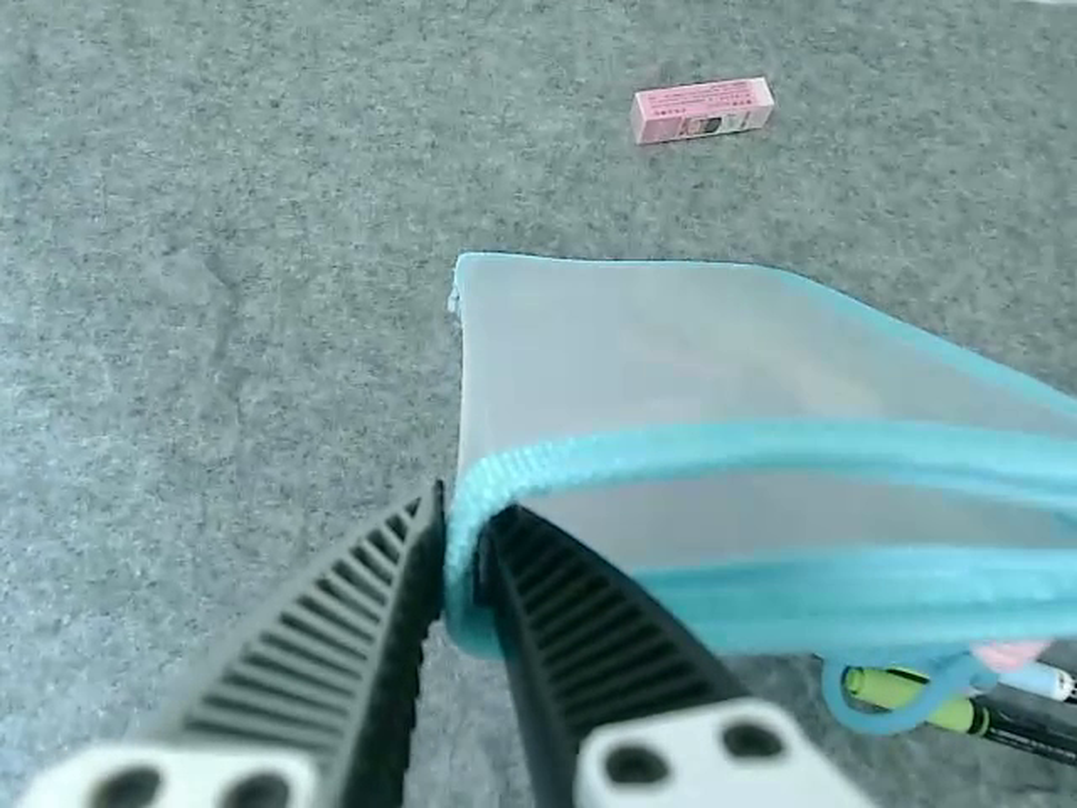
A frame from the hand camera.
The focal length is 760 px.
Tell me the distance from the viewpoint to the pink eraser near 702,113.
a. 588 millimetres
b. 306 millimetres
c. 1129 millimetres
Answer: b
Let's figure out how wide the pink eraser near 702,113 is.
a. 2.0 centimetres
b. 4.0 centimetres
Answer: a
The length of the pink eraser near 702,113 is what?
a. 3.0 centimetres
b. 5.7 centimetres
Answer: b
